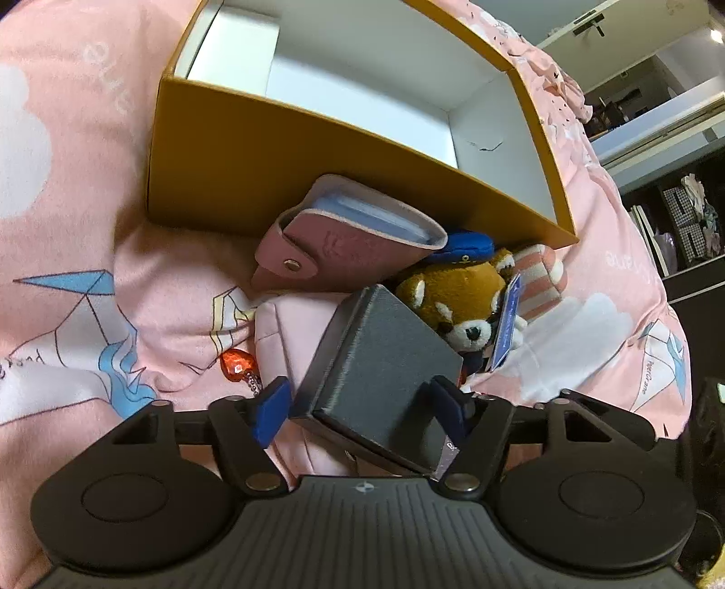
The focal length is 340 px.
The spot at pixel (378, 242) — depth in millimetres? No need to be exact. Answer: 152
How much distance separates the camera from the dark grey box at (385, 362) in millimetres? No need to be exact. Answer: 143
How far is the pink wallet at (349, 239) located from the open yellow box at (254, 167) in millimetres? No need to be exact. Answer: 53
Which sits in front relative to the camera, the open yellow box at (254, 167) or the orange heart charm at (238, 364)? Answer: open yellow box
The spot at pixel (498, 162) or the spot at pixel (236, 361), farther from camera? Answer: spot at pixel (498, 162)
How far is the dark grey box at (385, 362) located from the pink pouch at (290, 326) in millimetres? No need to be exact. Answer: 52
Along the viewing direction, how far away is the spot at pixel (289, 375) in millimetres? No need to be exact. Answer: 156
